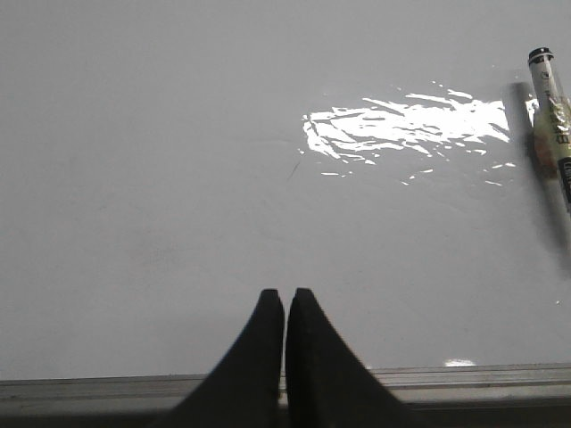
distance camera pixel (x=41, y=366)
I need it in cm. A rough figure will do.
24 cm
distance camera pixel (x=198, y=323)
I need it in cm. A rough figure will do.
25 cm
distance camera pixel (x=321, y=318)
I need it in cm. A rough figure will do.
10 cm
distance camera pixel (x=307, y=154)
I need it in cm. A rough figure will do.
28 cm
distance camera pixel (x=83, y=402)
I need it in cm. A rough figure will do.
23 cm
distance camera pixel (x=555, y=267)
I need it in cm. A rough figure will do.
25 cm
